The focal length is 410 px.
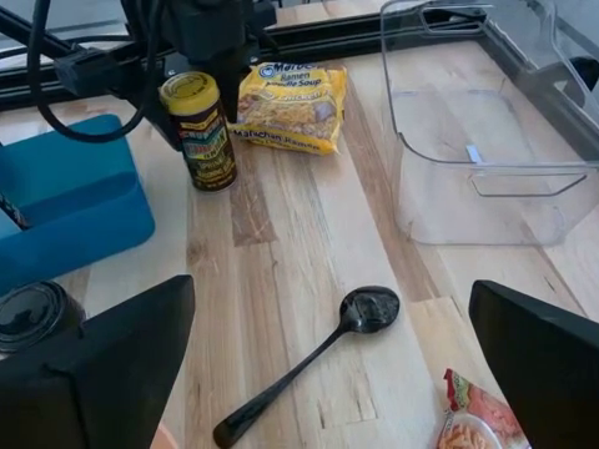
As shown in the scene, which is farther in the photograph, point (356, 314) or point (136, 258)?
point (136, 258)

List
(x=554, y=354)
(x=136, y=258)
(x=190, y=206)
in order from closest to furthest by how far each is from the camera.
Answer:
(x=554, y=354) < (x=136, y=258) < (x=190, y=206)

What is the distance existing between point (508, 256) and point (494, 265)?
0.64 inches

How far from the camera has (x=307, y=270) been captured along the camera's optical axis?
0.351m

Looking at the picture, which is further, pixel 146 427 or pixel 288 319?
pixel 288 319

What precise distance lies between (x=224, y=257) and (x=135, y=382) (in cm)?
29.0

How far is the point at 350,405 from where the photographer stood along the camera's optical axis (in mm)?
278

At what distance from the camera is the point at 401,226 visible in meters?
0.369

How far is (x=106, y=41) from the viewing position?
63.1 centimetres

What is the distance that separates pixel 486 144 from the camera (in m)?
0.436

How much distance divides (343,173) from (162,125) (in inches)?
7.15

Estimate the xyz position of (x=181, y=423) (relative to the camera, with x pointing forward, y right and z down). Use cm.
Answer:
(27.8, -8.2, 13.8)

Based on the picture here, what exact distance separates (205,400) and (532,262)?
284 millimetres

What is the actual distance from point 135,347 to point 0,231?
0.317 meters

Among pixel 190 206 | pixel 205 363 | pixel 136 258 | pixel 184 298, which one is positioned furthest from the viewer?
pixel 190 206

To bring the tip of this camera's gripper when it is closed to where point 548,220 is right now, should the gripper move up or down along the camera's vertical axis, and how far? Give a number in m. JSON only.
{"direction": "up", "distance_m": 0.023}

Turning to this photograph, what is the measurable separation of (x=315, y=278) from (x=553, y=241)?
205mm

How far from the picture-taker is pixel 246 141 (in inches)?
18.32

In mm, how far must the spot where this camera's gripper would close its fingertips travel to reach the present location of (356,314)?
210

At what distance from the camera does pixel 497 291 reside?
3.80 inches

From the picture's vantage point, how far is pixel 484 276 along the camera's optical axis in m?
0.335

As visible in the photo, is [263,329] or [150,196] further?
[150,196]

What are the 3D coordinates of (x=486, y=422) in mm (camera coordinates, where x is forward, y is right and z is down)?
(224, 104, 110)

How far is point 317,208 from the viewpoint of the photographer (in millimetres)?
394

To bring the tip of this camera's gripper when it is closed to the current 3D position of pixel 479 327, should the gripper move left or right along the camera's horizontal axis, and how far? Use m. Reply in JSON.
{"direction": "right", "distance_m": 0.036}

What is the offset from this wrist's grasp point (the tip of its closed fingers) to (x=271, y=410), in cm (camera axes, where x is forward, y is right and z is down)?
(17.1, -2.9, 11.0)

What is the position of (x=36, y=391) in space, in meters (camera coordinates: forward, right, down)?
(0.051, -0.034, 0.021)
